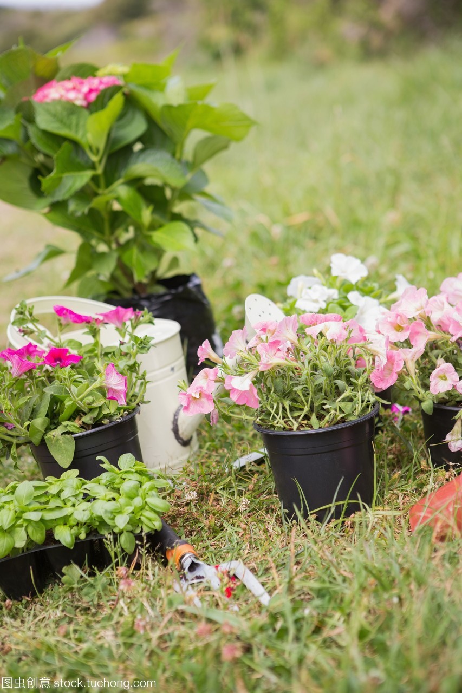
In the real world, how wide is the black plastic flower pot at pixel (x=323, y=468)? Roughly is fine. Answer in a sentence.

I'd say 106 millimeters.

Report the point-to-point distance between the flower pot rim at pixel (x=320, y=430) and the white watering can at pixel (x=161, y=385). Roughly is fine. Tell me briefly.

Approximately 265 millimeters.

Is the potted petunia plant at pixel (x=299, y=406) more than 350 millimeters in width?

no

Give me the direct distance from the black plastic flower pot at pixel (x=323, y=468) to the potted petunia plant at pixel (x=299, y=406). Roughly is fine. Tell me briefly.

~69 millimeters

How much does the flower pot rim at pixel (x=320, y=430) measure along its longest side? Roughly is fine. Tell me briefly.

Around 127 millimeters long.

